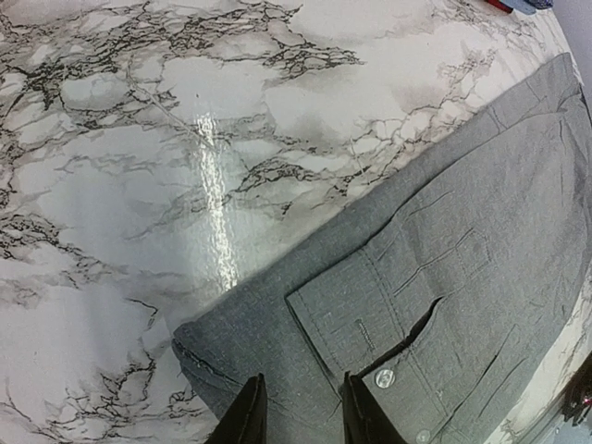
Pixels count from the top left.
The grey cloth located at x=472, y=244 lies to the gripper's right.
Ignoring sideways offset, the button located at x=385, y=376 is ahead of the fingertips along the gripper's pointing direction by 5.8 cm.
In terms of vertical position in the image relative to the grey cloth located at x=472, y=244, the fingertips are further down.
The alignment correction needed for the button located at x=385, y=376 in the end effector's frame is 5.1 cm right and 7.0 cm down.
